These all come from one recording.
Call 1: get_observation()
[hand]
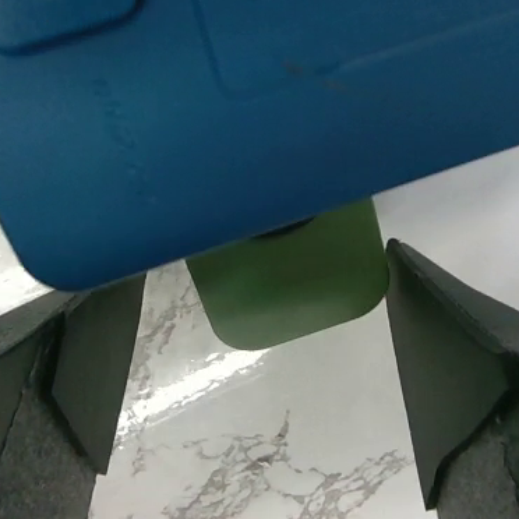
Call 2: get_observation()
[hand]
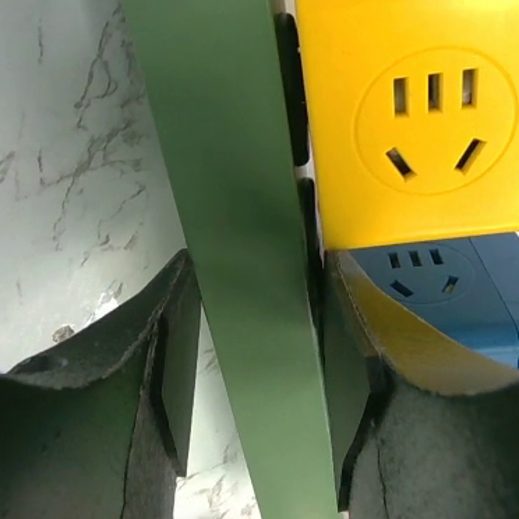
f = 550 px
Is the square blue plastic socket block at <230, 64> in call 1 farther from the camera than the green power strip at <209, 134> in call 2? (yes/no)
no

